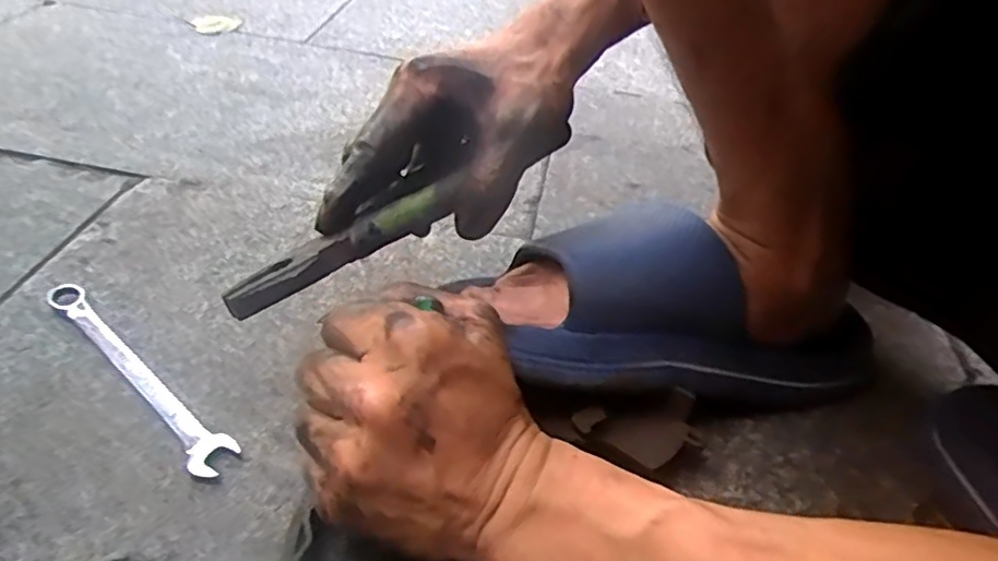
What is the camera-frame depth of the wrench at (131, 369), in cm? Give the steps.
Edges: (46, 301), (218, 473)
True span across the line of sight ≈ 13.4 cm
Apparent span = √((218 - 46)² + (473 - 301)²) = 243 px
Focal length ≈ 670 px
Depth = focal length · true span / apparent span = 670 · 13.4 / 243 = 36.9 cm
